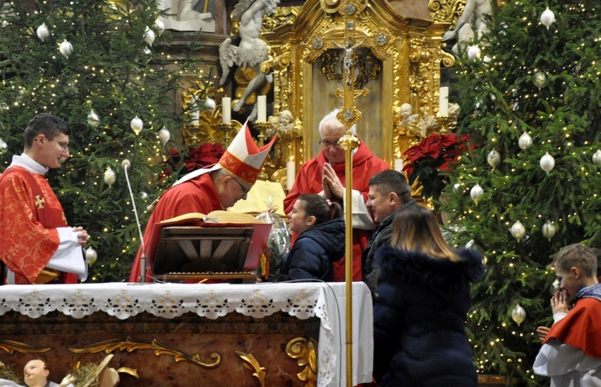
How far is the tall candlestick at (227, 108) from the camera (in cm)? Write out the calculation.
Edge pixels: (226, 96), (226, 124)
Physical span ~ 26.9 cm
Apparent span = 124 - 96 = 28 px
Focal length ~ 2180 px
Distance from the camera = focal length * physical span / apparent span = 2180 * 26.9 / 28 = 2094.4 cm
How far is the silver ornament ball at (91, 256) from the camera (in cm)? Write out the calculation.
Edge pixels: (89, 247), (93, 263)
Physical span ~ 13.2 cm
Apparent span = sqrt((93 - 89)**2 + (263 - 247)**2) = 16 px
Distance from the camera = focal length * physical span / apparent span = 2180 * 13.2 / 16 = 1798.5 cm
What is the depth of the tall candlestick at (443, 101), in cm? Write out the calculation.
Edge pixels: (443, 86), (442, 117)
Physical span ~ 26.8 cm
Apparent span = sqrt((443 - 442)**2 + (117 - 86)**2) = 31 px
Distance from the camera = focal length * physical span / apparent span = 2180 * 26.8 / 31 = 1884.6 cm
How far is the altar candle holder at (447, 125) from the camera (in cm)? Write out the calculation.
Edge pixels: (437, 122), (456, 122)
Physical span ~ 16.9 cm
Apparent span = 456 - 437 = 19 px
Distance from the camera = focal length * physical span / apparent span = 2180 * 16.9 / 19 = 1939.1 cm
